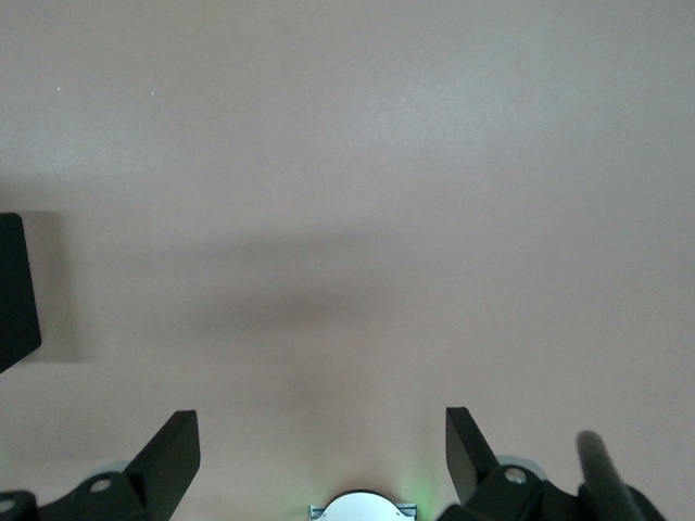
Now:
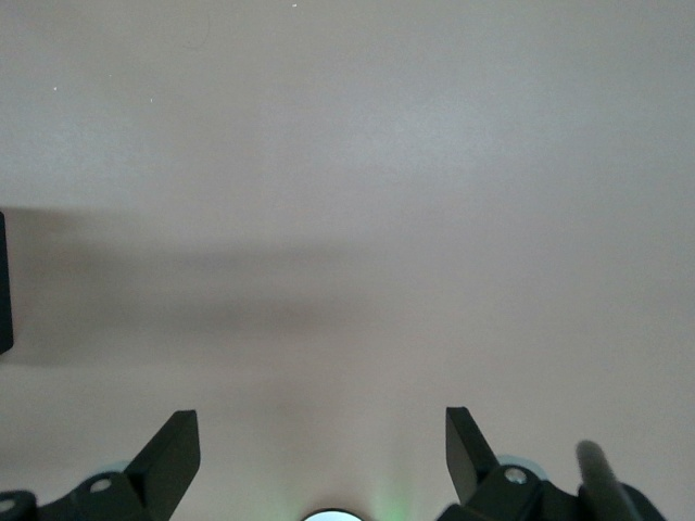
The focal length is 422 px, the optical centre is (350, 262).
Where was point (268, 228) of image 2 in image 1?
[278, 215]
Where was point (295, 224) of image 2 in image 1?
[305, 208]
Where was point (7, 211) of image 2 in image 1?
[23, 214]
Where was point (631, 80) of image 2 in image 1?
[651, 32]
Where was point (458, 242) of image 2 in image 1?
[472, 217]
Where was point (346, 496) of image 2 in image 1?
[373, 478]
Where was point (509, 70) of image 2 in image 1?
[517, 32]
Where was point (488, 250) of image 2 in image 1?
[503, 223]
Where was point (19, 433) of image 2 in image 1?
[54, 428]
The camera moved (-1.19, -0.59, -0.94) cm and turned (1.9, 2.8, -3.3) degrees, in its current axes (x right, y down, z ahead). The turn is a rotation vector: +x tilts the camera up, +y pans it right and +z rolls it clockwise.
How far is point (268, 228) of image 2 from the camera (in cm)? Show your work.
In image 1: (278, 215)
Lens distortion: small
Corrected for the turn = (278, 215) rotated by (-1.9, -2.8, 3.3) degrees = (259, 224)
Shift in x = 259 − 268 = -9 px, too small to triangulate
Depth ≈ 62.9 cm
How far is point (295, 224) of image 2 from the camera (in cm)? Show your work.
In image 1: (305, 208)
Lens distortion: small
Corrected for the turn = (305, 208) rotated by (-1.9, -2.8, 3.3) degrees = (287, 219)
Shift in x = 287 − 295 = -8 px, too small to triangulate
Depth ≈ 62.7 cm
